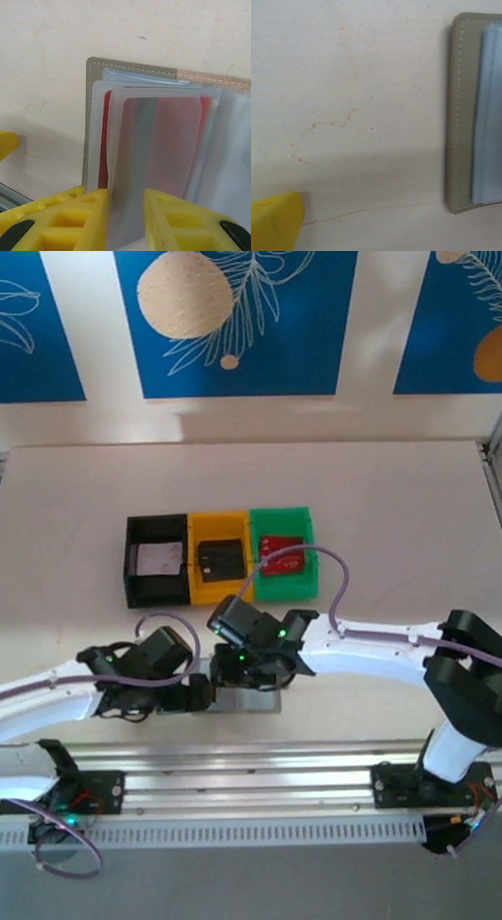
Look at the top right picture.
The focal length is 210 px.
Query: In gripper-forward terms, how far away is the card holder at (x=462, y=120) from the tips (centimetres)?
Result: 3.1
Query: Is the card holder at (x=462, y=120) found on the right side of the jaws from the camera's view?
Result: yes
